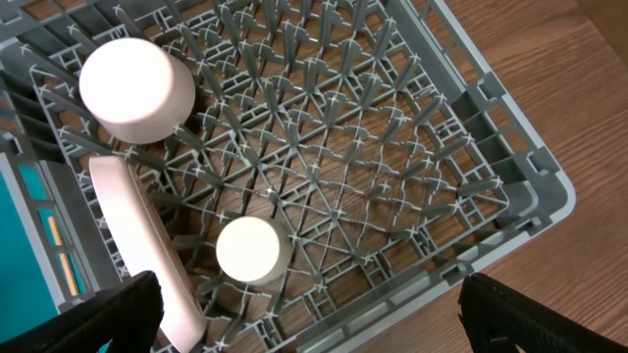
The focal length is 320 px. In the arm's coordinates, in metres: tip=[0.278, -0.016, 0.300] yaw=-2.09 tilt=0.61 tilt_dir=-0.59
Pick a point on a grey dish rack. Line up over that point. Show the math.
Grey dish rack: pixel (378, 189)
Going straight down, the gripper lands at: (300, 247)
Gap right in the image ≈ 0.091 m
Gap up in the image ≈ 0.068 m
Image right, in the arm's axes = (cos(yaw), sin(yaw)) = (cos(-2.09), sin(-2.09)) = (-0.496, -0.868)
Image up, in the arm's axes = (-sin(yaw), cos(yaw)) = (0.868, -0.496)
Move = gap right * image right + gap up * image up = 0.091 * (-0.496, -0.868) + 0.068 * (0.868, -0.496) = (0.014, -0.113) m
Target = tip + move = (0.278, -0.016) + (0.014, -0.113) = (0.292, -0.129) m
Distance to move = sqrt(0.014^2 + (-0.113)^2) = 0.114 m
Lined up to begin with (within 0.02 m)? 0.114 >= 0.02, so no
